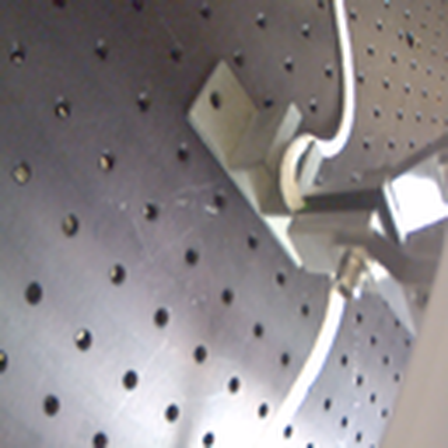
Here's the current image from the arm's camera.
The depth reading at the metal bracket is 16.9 cm.
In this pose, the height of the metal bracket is 2.8 cm.
